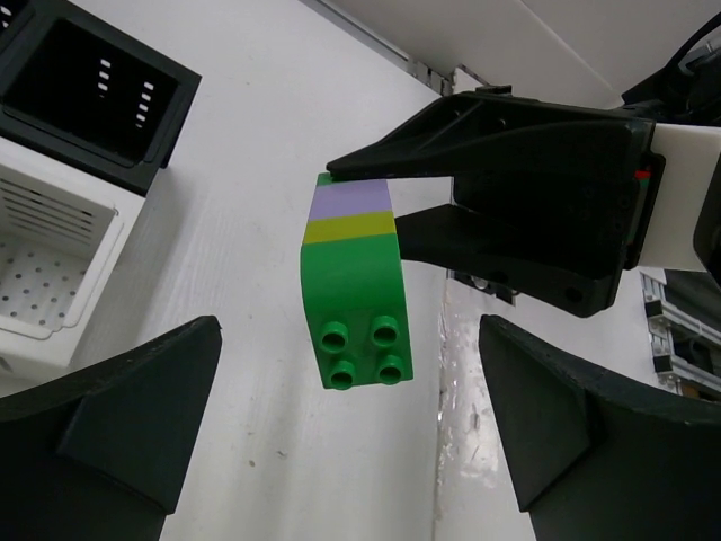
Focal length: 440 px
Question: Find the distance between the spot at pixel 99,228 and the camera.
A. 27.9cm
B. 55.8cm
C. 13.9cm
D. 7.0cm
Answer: A.

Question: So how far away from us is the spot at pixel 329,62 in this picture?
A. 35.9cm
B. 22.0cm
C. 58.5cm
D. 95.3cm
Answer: C.

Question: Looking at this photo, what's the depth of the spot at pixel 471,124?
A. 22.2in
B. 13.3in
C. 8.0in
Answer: C.

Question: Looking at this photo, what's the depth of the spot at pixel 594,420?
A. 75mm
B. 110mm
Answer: A.

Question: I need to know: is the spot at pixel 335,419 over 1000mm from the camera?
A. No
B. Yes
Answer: A.

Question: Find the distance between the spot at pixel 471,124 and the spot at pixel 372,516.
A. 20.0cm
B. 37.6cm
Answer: B.

